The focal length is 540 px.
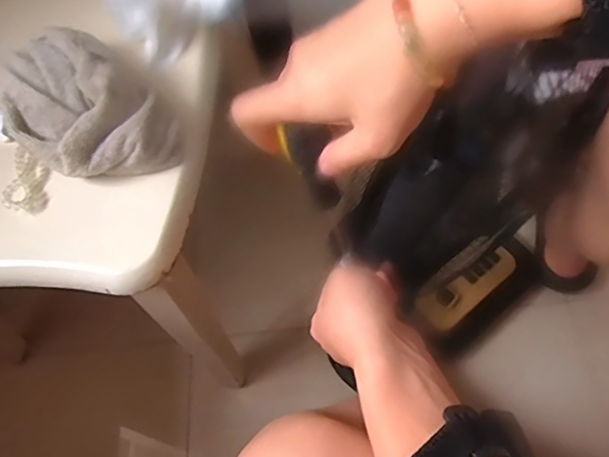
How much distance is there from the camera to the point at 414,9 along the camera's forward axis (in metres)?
0.24

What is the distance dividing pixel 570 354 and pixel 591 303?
8.4 cm

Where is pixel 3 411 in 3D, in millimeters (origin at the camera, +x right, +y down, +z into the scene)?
(-646, 393, 1197)

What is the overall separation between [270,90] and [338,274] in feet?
0.47

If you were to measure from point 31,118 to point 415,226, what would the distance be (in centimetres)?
43.1

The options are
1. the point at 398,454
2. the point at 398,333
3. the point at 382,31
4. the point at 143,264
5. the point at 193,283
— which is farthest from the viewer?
the point at 193,283

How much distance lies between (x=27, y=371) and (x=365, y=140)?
1.22 meters

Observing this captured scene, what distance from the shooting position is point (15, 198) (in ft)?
1.60

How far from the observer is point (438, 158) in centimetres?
59.2

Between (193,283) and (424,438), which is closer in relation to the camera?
(424,438)

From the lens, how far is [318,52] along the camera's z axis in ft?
0.94

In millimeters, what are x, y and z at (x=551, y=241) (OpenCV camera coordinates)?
(378, 20, 818)

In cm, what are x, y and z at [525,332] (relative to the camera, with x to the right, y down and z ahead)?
(35.0, 16.4, 84.7)

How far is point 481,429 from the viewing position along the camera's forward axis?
0.994ft

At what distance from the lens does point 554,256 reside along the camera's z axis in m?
0.81

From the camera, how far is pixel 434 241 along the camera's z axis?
0.69 meters

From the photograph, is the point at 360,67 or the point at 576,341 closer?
the point at 360,67

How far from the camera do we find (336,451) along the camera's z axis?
0.32 meters

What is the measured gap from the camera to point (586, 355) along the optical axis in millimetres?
795

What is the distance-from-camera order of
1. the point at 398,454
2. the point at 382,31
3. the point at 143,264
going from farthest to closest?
the point at 143,264
the point at 398,454
the point at 382,31

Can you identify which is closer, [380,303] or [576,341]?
[380,303]

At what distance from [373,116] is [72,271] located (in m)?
0.31

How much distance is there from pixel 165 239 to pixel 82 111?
0.13 meters
